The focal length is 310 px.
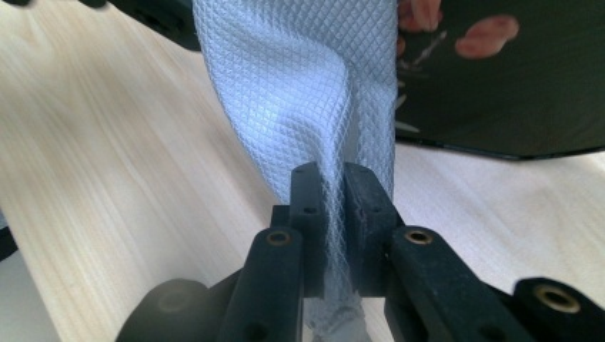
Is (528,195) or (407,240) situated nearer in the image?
(407,240)

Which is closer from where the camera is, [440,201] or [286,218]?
[286,218]

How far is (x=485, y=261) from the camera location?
0.162 m

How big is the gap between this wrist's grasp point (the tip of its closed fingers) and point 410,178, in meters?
0.084

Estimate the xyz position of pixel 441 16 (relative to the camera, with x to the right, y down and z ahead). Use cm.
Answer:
(4.8, -5.3, 10.5)

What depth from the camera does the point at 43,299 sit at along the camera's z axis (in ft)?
0.588

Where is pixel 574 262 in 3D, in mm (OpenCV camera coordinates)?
(139, 47, 157)

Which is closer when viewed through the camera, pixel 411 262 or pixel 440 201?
pixel 411 262

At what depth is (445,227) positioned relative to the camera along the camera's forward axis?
16.8 centimetres

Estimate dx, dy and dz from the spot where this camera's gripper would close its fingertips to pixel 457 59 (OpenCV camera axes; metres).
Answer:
(0.051, -0.050, 0.007)

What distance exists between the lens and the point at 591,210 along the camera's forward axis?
0.163 metres

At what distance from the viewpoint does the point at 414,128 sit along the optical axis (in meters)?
0.166

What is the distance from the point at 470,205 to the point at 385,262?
4.74 inches

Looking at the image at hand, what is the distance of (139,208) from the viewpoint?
189mm

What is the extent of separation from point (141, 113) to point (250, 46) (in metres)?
0.143

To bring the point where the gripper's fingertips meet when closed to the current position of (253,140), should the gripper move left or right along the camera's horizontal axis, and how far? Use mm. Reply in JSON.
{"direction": "left", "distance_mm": 25}

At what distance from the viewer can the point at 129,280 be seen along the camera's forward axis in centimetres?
17.8

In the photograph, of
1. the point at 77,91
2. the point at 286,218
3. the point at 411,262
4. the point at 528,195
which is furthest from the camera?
the point at 77,91

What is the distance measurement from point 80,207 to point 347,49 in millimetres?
191

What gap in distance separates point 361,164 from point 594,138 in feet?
0.388

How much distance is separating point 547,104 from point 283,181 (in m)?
0.116

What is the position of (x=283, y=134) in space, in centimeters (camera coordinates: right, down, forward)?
(-0.6, -1.2, 10.1)

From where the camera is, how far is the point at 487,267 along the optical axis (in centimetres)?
16.1

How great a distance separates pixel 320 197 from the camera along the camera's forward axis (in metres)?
0.082

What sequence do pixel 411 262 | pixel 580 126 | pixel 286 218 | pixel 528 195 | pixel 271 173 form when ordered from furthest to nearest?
pixel 528 195 > pixel 580 126 > pixel 271 173 > pixel 286 218 > pixel 411 262

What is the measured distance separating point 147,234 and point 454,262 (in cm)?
17.5

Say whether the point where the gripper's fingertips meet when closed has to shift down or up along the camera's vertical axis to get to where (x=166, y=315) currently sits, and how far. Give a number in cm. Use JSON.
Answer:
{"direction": "down", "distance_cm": 1.8}
